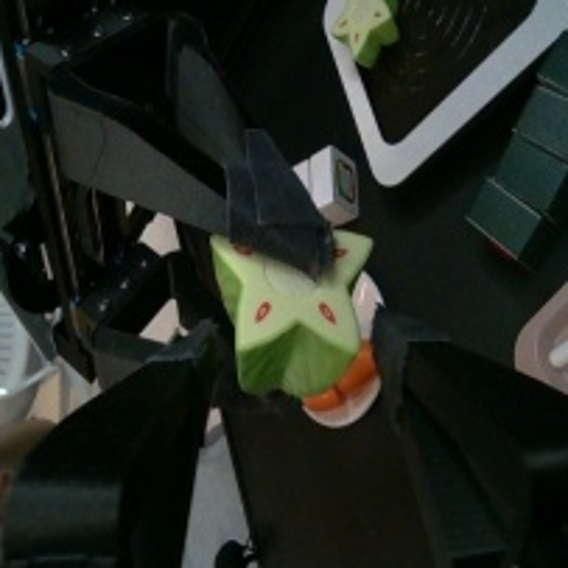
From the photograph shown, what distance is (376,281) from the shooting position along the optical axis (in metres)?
0.37

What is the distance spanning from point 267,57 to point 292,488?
360 millimetres

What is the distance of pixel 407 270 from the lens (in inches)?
13.75

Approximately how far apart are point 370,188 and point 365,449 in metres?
0.17

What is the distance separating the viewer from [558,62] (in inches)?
10.13

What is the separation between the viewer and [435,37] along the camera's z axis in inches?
13.13

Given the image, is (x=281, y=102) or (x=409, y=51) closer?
(x=409, y=51)

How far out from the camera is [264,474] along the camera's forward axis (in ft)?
1.44

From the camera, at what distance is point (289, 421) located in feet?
1.39

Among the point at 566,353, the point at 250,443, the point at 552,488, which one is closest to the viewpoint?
the point at 552,488

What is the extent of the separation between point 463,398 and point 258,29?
51.7 centimetres

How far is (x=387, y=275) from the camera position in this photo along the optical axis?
361 millimetres

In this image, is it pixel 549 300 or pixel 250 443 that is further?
pixel 250 443

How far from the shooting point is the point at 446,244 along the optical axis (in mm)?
329

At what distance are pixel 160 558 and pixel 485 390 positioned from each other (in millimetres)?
78

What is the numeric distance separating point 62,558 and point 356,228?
34.4 cm

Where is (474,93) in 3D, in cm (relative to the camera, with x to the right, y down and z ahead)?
(13.0, -9.7, 30.2)

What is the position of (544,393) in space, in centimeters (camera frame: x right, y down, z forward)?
(5.2, 1.6, 8.8)

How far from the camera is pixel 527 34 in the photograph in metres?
0.28

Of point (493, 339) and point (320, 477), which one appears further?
point (320, 477)

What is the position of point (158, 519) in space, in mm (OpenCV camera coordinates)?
(-31, 43, 107)

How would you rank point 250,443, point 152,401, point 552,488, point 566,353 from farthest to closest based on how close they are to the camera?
point 250,443 → point 566,353 → point 152,401 → point 552,488
